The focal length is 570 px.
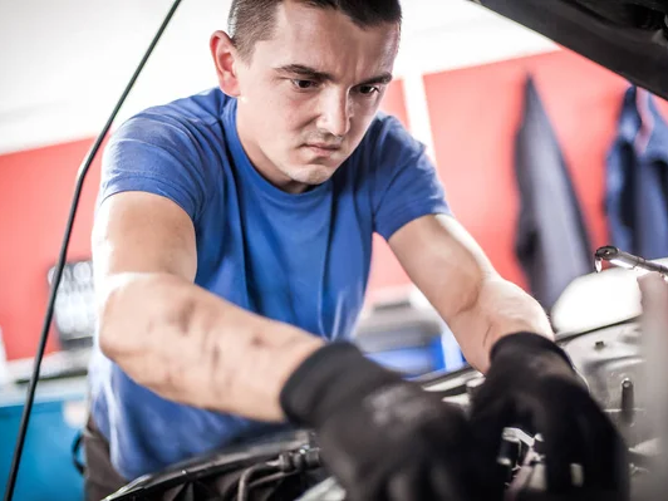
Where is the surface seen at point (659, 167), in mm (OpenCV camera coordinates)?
(927, -236, 1594)

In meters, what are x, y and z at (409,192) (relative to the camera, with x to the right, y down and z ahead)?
(0.11, -0.08, 0.83)

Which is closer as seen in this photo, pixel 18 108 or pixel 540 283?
pixel 18 108

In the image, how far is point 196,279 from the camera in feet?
2.34

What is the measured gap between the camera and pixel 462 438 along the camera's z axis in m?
0.31

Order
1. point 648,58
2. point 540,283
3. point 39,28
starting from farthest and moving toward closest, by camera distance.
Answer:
point 540,283 → point 39,28 → point 648,58

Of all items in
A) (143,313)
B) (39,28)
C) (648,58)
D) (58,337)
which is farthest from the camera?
(58,337)

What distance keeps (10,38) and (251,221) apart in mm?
561

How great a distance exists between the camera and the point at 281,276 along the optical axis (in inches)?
31.6

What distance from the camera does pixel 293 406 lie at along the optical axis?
0.34m

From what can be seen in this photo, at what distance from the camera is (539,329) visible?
1.86 feet

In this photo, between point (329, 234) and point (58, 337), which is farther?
point (58, 337)

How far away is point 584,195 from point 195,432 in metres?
1.41

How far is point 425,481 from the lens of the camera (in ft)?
0.94

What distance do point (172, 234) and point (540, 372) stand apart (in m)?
0.37

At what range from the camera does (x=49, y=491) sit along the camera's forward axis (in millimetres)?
1384

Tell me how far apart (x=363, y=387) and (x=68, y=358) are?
1.10m

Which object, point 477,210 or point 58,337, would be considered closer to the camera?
point 58,337

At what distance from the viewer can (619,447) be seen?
1.22 ft

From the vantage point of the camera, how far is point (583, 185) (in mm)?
1780

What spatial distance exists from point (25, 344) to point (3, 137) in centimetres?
63

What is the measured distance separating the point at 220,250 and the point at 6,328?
105 centimetres

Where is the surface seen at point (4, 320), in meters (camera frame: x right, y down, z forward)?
(-0.87, 0.18, 1.51)
